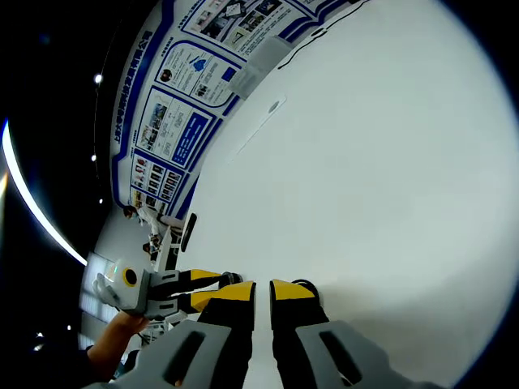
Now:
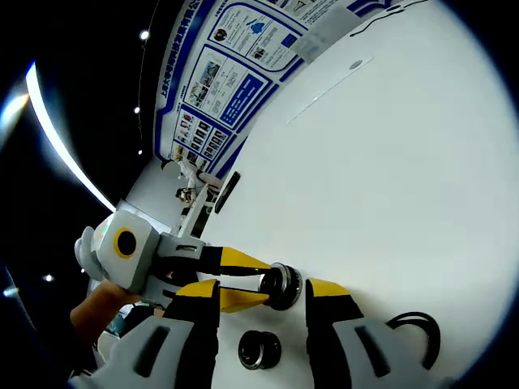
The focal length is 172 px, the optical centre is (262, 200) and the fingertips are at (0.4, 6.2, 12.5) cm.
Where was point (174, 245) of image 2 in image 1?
[160, 276]
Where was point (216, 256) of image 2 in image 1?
[188, 276]
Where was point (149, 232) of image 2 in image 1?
[143, 269]
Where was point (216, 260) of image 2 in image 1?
[190, 277]
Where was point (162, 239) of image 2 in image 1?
[151, 274]
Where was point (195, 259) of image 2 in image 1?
[176, 281]
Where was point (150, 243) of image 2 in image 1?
[145, 276]
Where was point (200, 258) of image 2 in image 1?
[178, 280]
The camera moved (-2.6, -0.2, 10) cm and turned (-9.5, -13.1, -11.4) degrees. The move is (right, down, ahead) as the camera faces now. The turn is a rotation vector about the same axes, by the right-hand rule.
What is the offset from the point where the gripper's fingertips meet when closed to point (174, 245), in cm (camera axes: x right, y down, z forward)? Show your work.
Match in image 1: (160, 276)
Lens distortion: too large to triangulate
Estimated depth ≈ 16.2 cm
Right of the camera ≈ -9.4 cm
Down from the camera ≈ 4.7 cm
From the fingertips = (right, down, depth) - fingertips = (-9.4, 4.7, 16.2) - (0.4, 6.2, 12.5) = (-9.8, -1.5, 3.7) cm
Is that point where the fingertips would close? no
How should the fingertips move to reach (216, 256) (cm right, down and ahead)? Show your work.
Match in image 1: (188, 276)
Lens distortion: too large to triangulate
Estimated depth ≈ 15.2 cm
Right of the camera ≈ -4.4 cm
Down from the camera ≈ 5.2 cm
From the fingertips = (right, down, depth) - fingertips = (-4.4, 5.2, 15.2) - (0.4, 6.2, 12.5) = (-4.8, -1.0, 2.7) cm
Is that point where the fingertips would close? no
